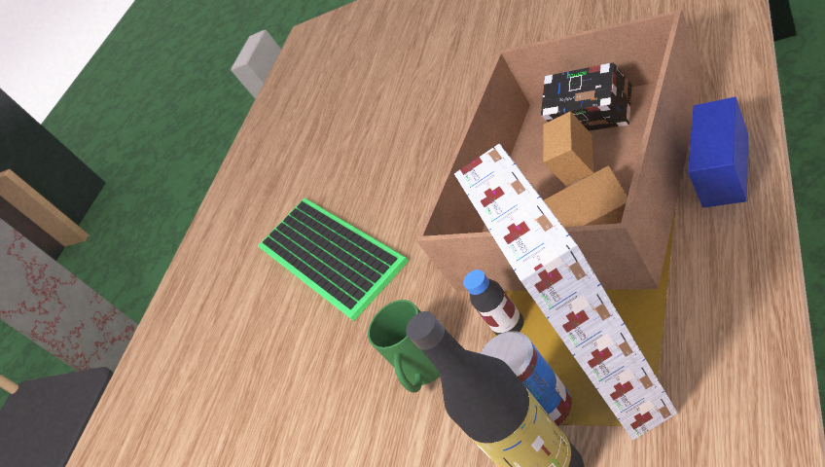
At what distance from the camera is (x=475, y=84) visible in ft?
4.806

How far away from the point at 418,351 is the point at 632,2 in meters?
0.782

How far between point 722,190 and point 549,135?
0.814 feet

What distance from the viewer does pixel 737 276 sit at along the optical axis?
89.8 centimetres

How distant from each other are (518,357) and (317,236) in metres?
0.628

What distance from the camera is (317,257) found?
1.333 metres

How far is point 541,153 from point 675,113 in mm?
243

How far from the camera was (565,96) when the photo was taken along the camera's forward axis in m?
1.157

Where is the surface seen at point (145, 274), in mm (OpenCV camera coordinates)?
(-1119, 173, 3202)

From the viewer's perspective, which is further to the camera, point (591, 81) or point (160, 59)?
point (160, 59)

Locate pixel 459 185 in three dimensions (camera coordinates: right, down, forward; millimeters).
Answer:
(70, -71, 1134)

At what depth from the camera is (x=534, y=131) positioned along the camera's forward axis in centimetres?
126.9

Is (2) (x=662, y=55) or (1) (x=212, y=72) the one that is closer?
(2) (x=662, y=55)

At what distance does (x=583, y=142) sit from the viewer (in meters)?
1.080

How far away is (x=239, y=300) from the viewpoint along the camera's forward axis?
1403 mm

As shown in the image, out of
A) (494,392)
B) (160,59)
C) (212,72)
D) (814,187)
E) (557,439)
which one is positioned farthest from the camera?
(160,59)

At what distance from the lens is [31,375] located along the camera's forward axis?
3150 mm
